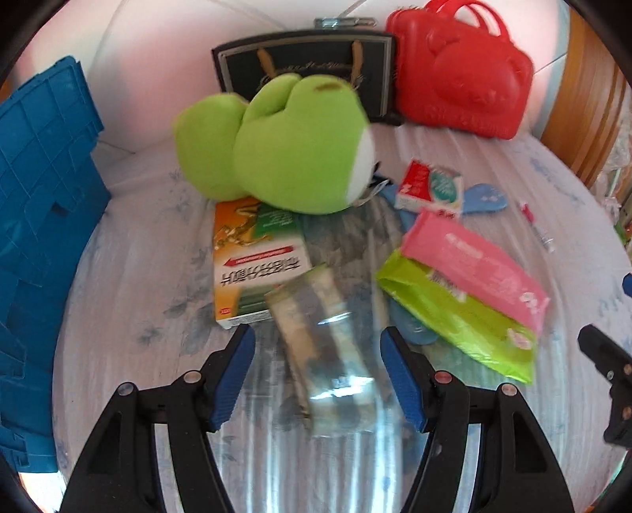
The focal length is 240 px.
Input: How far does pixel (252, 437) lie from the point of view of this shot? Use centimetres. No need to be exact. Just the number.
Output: 14
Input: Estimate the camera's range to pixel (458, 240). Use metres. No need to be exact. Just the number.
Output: 0.19
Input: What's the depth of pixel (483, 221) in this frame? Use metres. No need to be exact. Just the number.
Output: 0.23
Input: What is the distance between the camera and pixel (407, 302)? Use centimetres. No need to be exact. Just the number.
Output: 17
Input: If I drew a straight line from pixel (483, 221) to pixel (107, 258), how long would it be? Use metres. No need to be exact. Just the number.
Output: 0.48
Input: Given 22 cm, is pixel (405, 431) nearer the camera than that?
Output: yes
